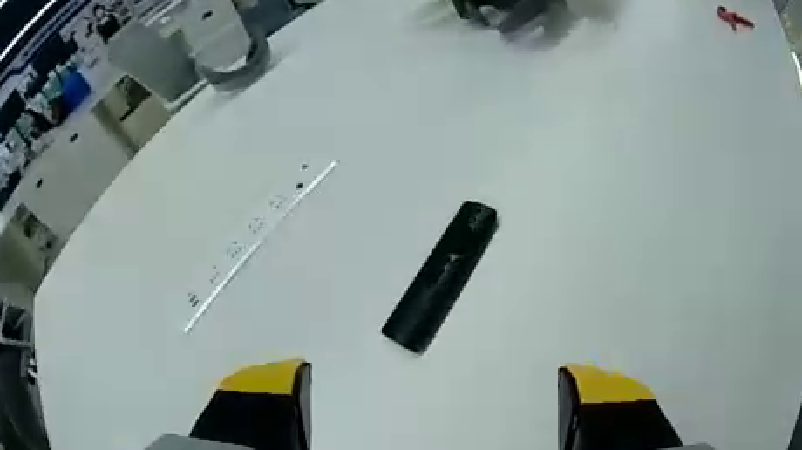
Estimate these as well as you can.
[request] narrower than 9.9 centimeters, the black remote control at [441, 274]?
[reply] Yes
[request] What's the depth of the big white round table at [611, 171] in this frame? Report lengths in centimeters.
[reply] Its depth is about 35.1 centimeters.
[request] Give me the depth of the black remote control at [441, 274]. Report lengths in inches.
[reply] Depth: 12.3 inches.
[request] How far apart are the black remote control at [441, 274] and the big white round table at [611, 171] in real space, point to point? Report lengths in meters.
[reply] About 0.201 meters.
